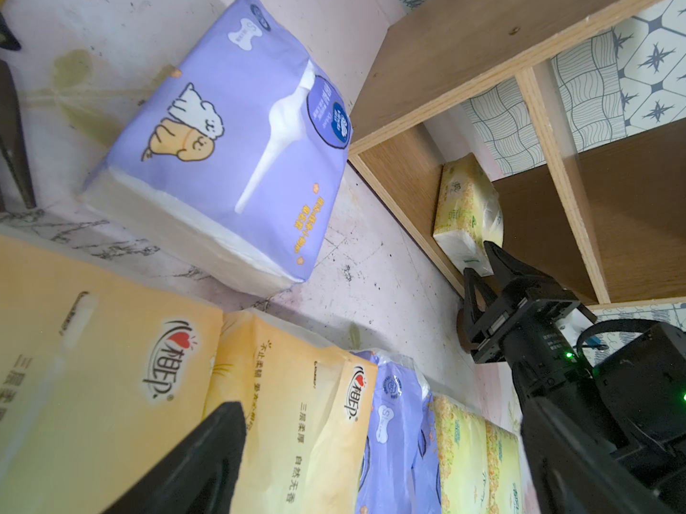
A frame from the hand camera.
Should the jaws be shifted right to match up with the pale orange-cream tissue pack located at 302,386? No
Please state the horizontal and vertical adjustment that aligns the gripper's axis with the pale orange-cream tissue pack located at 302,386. Left by 4.2 cm; down by 5.0 cm
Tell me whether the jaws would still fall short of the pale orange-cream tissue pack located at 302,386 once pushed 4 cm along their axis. Yes
